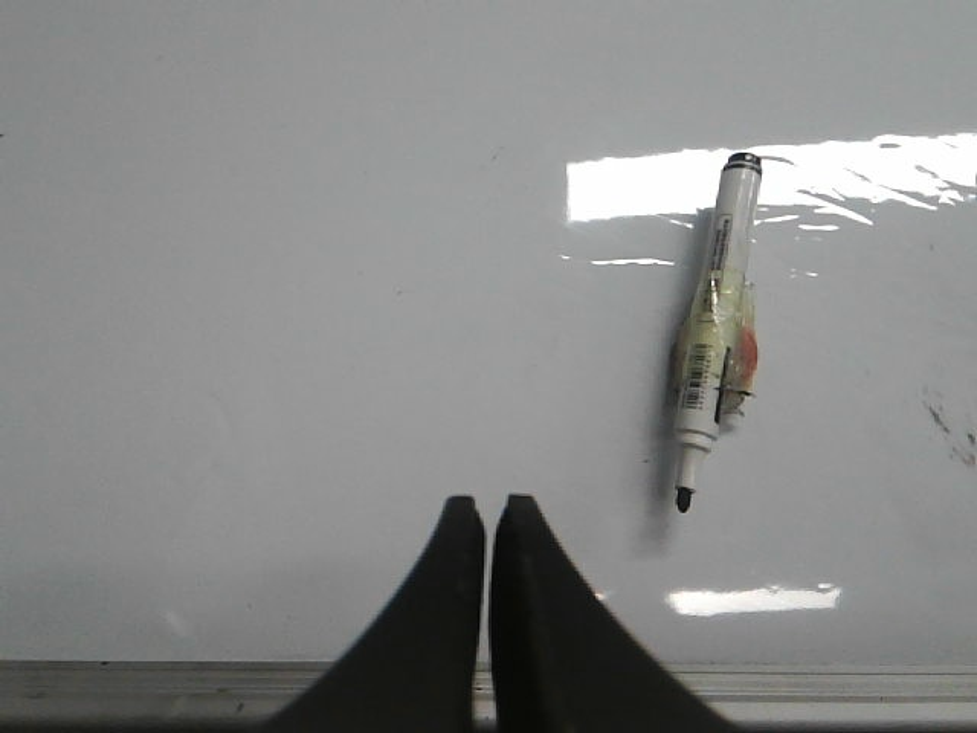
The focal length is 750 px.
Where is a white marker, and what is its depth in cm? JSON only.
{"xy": [718, 339], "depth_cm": 26.0}
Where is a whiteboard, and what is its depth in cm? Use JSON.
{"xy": [347, 263], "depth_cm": 29.6}
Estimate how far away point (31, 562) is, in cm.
25.9
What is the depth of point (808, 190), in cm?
30.7
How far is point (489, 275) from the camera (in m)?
0.29
